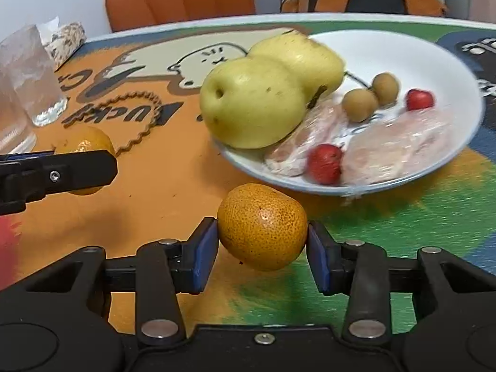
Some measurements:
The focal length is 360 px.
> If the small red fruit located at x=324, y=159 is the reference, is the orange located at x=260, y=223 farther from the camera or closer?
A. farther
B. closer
B.
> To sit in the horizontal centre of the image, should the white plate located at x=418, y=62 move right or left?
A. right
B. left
B.
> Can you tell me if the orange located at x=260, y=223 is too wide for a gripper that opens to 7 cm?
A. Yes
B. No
B.
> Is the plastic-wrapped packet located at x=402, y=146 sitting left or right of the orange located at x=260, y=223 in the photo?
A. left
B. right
B.
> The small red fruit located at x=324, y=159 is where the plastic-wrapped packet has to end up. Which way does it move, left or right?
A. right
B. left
B.
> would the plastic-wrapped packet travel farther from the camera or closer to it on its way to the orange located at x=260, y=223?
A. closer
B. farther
A.
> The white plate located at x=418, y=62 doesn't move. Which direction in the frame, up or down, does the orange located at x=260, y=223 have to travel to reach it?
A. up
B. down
A.
